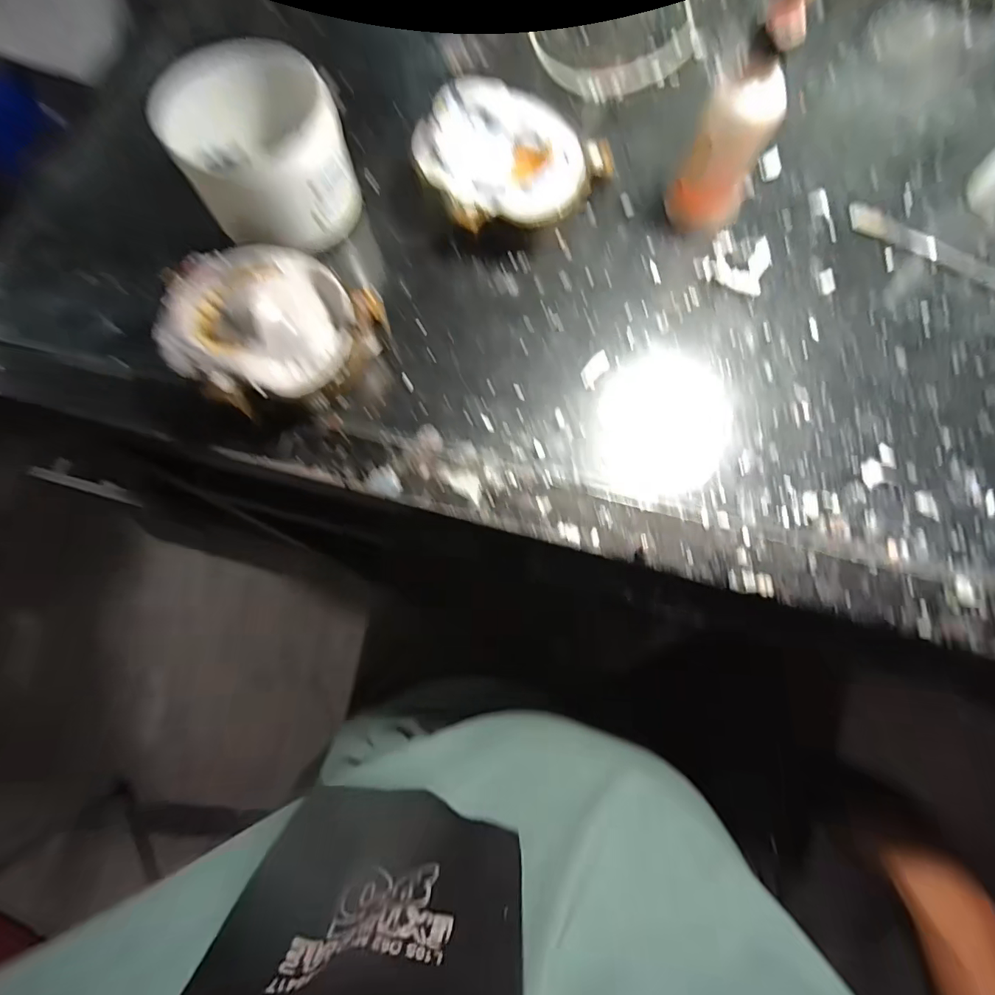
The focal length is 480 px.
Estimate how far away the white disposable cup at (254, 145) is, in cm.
28.3
